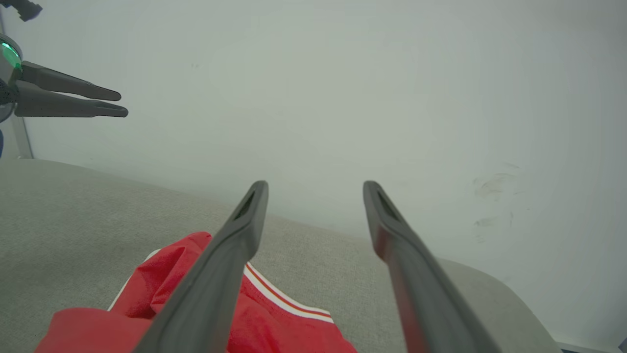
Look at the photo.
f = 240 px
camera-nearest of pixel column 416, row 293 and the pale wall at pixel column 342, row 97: pixel column 416, row 293
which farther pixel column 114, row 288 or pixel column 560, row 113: pixel column 560, row 113
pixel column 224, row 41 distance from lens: 21.4 in
